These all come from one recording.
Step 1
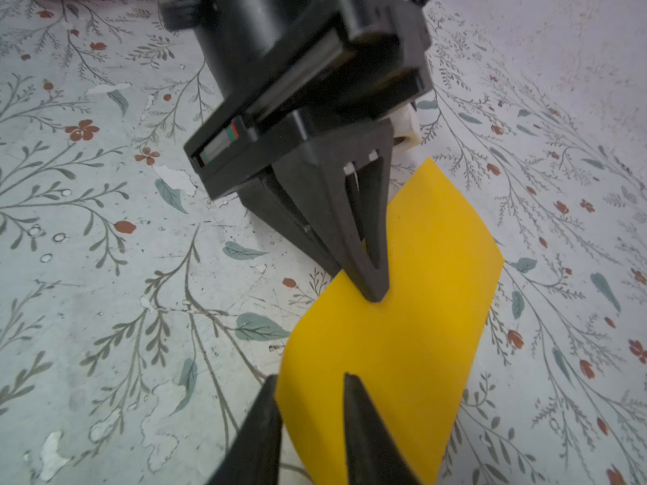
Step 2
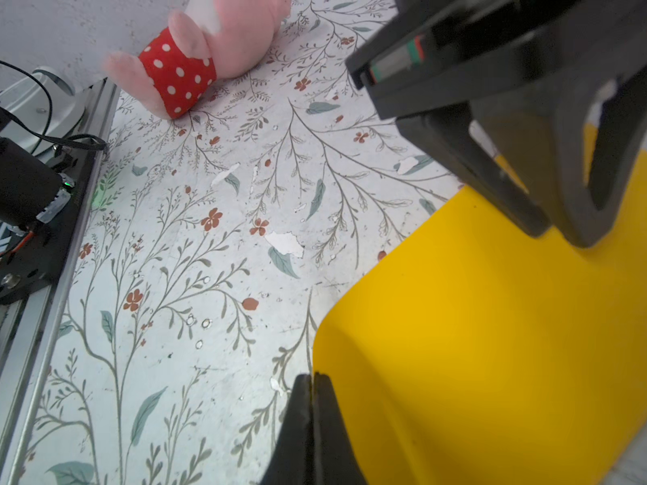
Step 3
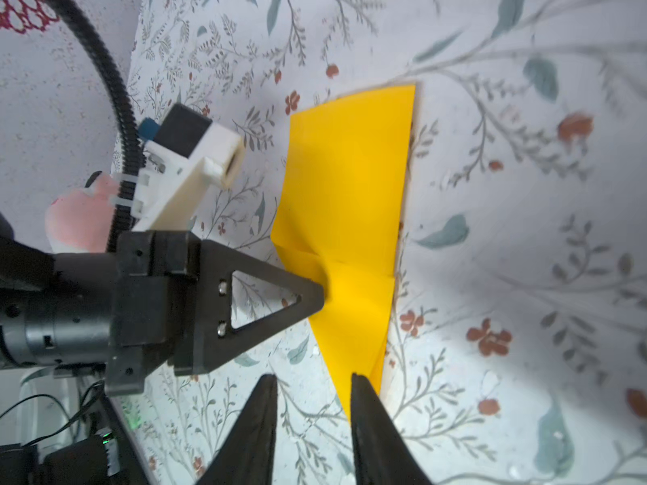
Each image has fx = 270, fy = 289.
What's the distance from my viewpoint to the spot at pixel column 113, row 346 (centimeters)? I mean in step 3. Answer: Approx. 10.5 cm
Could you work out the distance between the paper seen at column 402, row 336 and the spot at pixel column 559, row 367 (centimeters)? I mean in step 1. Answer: Approx. 12.6 cm
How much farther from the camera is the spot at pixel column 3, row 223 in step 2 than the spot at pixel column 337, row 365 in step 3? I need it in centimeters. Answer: 10.4 cm
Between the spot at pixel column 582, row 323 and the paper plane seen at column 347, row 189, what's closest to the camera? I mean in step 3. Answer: The spot at pixel column 582, row 323
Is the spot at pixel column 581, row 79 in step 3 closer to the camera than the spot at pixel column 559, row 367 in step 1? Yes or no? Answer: Yes
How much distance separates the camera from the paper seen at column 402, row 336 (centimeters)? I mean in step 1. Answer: Approx. 14.2 cm
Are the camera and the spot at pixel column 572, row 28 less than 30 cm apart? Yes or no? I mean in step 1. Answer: No
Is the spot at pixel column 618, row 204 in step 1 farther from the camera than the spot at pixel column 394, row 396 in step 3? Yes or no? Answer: Yes
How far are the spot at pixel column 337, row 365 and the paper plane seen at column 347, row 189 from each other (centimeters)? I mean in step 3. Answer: Approx. 10.6 cm
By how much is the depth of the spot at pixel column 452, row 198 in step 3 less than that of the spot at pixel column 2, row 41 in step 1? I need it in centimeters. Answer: 5.0 cm
